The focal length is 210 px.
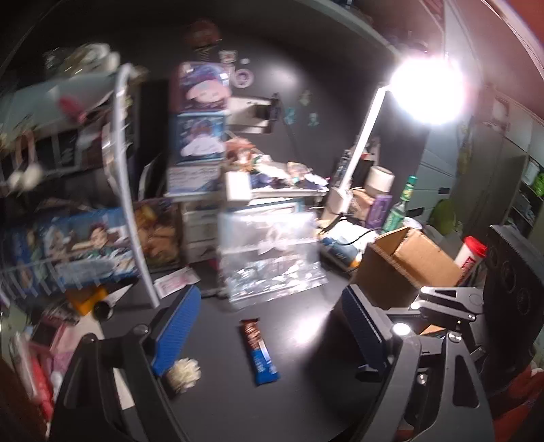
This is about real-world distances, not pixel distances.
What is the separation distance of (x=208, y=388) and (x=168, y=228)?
0.278 m

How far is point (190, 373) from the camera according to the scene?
8.18 inches

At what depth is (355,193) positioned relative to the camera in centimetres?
65.4

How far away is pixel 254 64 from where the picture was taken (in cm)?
38.1

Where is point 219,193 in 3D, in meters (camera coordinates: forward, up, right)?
(0.365, 0.065, -0.094)

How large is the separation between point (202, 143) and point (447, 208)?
5.631 ft

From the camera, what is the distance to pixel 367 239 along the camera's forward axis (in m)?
0.461

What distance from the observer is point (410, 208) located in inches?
35.97

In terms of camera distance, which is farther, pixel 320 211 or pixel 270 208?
pixel 320 211

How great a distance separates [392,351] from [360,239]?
424 mm

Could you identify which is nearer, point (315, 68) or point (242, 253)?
point (242, 253)

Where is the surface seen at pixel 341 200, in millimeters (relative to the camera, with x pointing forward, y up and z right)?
(535, 79, 188)

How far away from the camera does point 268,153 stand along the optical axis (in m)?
0.548

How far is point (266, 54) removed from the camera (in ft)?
1.229

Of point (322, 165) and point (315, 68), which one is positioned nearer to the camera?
point (315, 68)

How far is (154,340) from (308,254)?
405 millimetres

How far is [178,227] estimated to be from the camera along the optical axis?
14.23 inches

